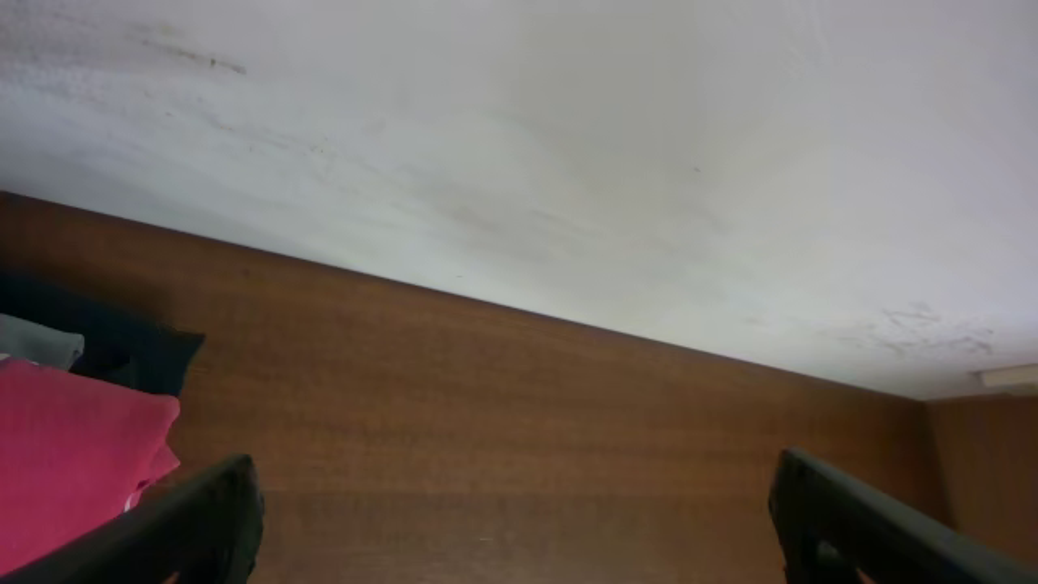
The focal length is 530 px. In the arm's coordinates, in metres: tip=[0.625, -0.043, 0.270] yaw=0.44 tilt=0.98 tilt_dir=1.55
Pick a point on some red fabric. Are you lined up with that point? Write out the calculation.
Red fabric: pixel (85, 427)
Going straight down, the gripper lands at: (255, 494)
Offset right in the picture ≈ -0.076 m
Offset up in the picture ≈ 0.018 m
Picture right, in the arm's axes = (cos(yaw), sin(yaw)) = (cos(0.44), sin(0.44)) = (0.905, 0.426)
Picture up, in the arm's axes = (-sin(yaw), cos(yaw)) = (-0.426, 0.905)
Move = offset right × picture right + offset up × picture up = -0.076 × (0.905, 0.426) + 0.018 × (-0.426, 0.905) = (-0.076, -0.016) m
Goal = tip + move = (0.625, -0.043) + (-0.076, -0.016) = (0.549, -0.059) m
Length of the move = √((-0.076)² + (-0.016)²) = 0.078 m
Lined up (within 0.02 m)? 0.078 ≥ 0.02, so no
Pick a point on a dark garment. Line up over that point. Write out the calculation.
Dark garment: pixel (138, 354)
Going straight down, the gripper lands at: (255, 494)
Offset right in the picture ≈ -0.073 m
Offset up in the picture ≈ 0.065 m
Picture right, in the arm's axes = (cos(yaw), sin(yaw)) = (cos(0.44), sin(0.44)) = (0.905, 0.426)
Picture up, in the arm's axes = (-sin(yaw), cos(yaw)) = (-0.426, 0.905)
Move = offset right × picture right + offset up × picture up = -0.073 × (0.905, 0.426) + 0.065 × (-0.426, 0.905) = (-0.094, 0.028) m
Goal = tip + move = (0.625, -0.043) + (-0.094, 0.028) = (0.531, -0.015) m
Length of the move = √((-0.094)² + 0.028²) = 0.098 m
Lined up already (within 0.02 m)? 0.098 ≥ 0.02, so no
